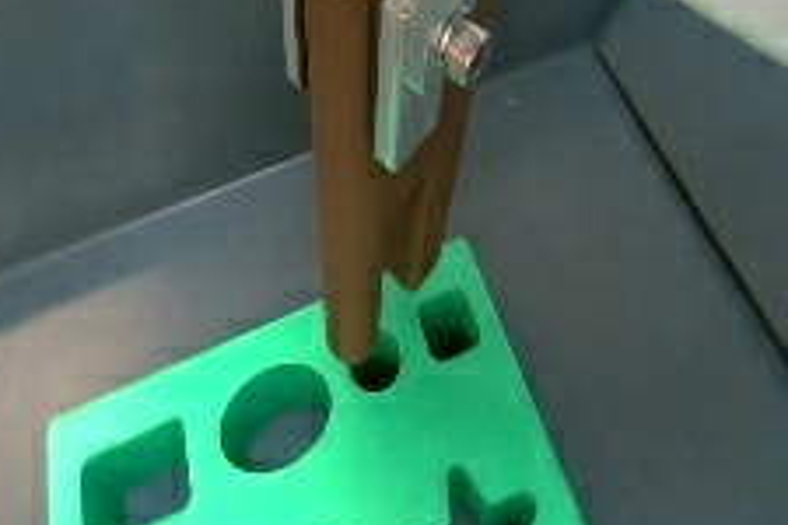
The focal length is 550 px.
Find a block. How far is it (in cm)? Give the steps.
Position in the image: (243, 495)
Opposite edges: (47, 446), (551, 446)
Size in the image = 551 - 47 = 504 px
Physical size: about 24.1 cm
Depth = focal length * physical size / size in the image = 550 * 24.1 / 504 = 26.3 cm
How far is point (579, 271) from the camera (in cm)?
32.8
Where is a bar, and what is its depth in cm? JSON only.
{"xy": [369, 145], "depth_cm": 14.4}
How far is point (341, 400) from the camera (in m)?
0.26
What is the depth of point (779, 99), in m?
0.30
